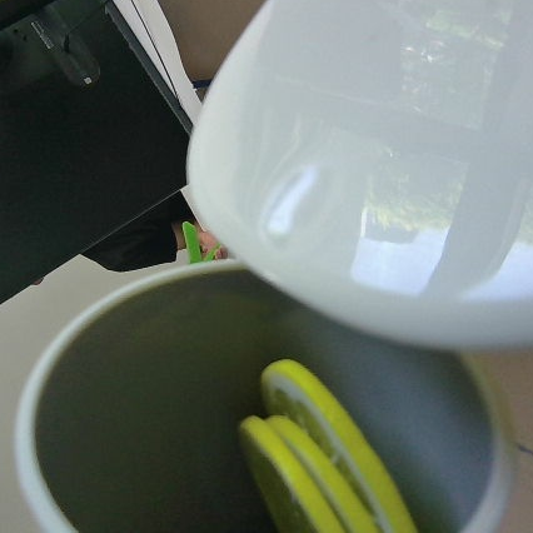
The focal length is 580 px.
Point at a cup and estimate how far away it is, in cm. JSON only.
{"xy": [138, 398], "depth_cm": 13.3}
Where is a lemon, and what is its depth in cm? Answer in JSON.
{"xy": [293, 394], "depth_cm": 12.3}
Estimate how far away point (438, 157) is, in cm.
8.5
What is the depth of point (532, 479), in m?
0.58
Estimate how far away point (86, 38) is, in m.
0.75
